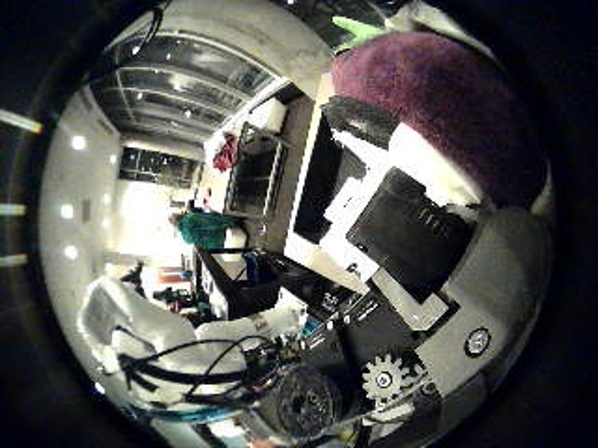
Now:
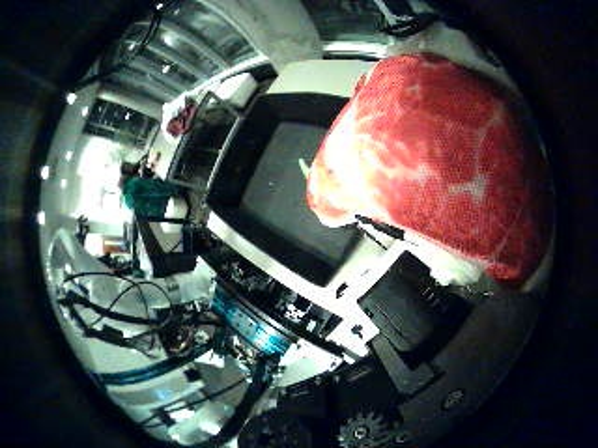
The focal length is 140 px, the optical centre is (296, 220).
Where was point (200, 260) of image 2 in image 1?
[285, 291]
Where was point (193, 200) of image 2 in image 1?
[249, 228]
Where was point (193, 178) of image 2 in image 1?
[246, 207]
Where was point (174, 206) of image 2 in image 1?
[232, 235]
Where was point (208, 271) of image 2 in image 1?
[296, 303]
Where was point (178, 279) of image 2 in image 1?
[265, 315]
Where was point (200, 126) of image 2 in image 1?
[243, 158]
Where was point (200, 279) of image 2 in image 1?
[288, 311]
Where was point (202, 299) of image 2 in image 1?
[290, 332]
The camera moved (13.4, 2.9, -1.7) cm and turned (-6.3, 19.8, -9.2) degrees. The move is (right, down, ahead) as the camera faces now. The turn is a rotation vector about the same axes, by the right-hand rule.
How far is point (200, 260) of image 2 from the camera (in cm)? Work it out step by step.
Match in image 1: (285, 291)
Lens distortion: too large to triangulate
Depth by eye: about 47.4 cm
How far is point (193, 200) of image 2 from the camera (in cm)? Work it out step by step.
Match in image 1: (249, 228)
Lens distortion: too large to triangulate
Depth by eye: about 172.0 cm
